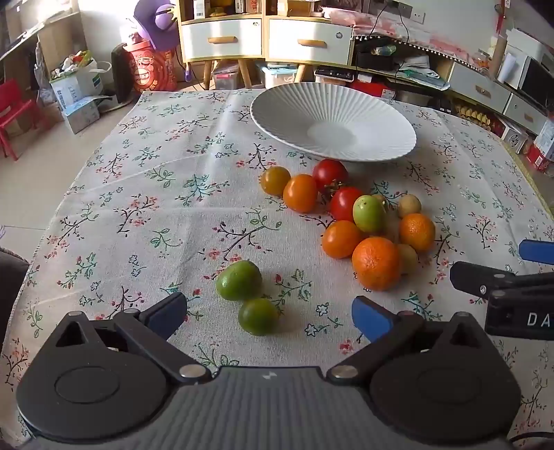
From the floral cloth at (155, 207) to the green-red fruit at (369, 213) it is 8.0 inches.
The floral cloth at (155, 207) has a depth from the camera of 9.8 inches.
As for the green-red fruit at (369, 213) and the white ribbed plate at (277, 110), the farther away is the white ribbed plate.
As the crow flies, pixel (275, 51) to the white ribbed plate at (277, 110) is 35.5 inches.
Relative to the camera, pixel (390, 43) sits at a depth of 31.9 inches.
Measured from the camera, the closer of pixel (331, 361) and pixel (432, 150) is pixel (331, 361).
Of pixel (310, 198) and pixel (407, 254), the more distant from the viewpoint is pixel (310, 198).
